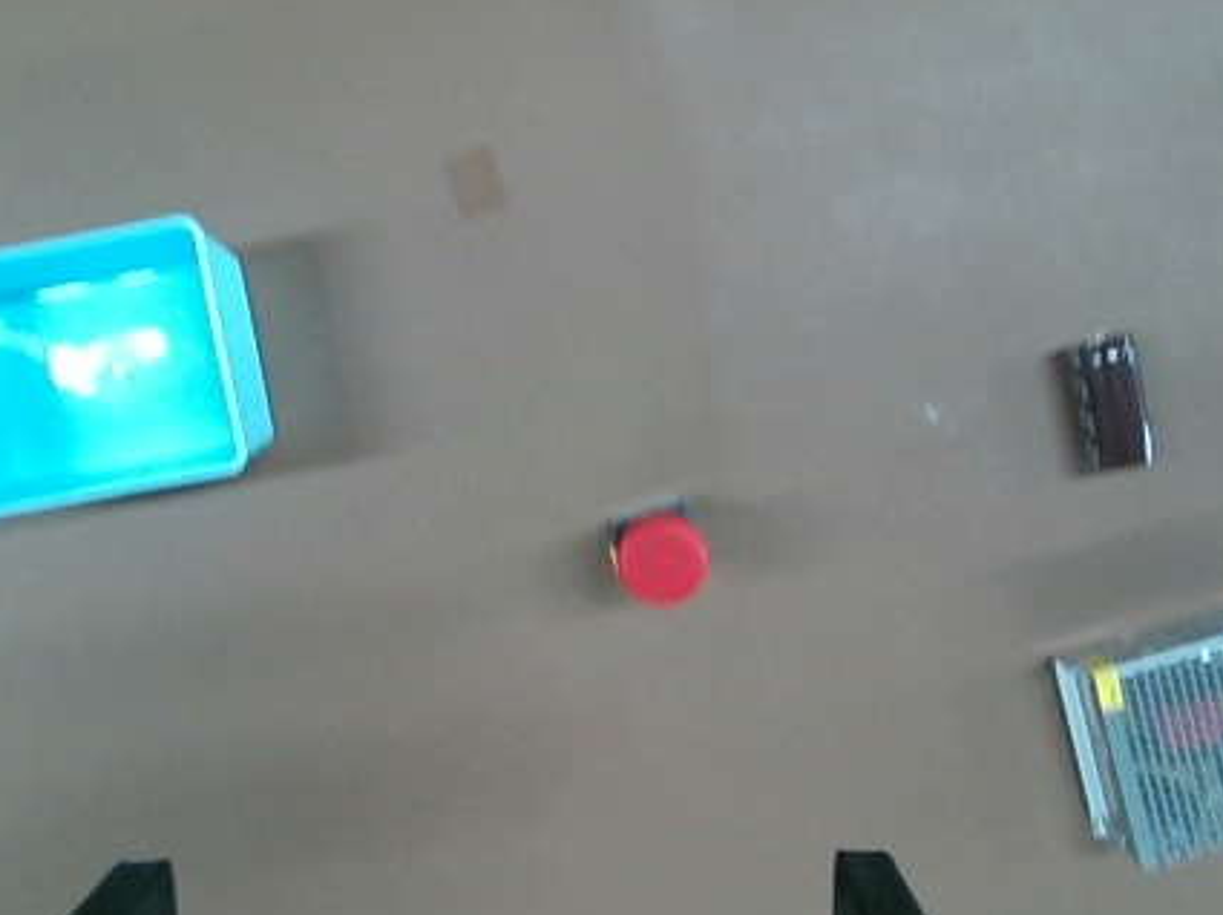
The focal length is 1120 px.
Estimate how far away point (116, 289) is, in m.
0.54
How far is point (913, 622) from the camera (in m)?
0.55
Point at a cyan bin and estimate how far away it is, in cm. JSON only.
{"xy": [70, 366], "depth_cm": 54.2}
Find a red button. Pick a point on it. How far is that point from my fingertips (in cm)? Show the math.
Where the fingertips would meet: at (511, 883), depth ≈ 16.4 cm
Red button: at (660, 559), depth ≈ 47.3 cm
Ahead = object depth − fingertip depth = 47.3 − 16.4 = 30.9 cm
Right of the fingertips ≈ 4.4 cm
Down from the fingertips ≈ -2.1 cm
Total distance = √(ahead² + right² + down²) = √(30.9² + 4.4² + (-2.1)²) = 31.3 cm
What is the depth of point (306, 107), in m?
0.53
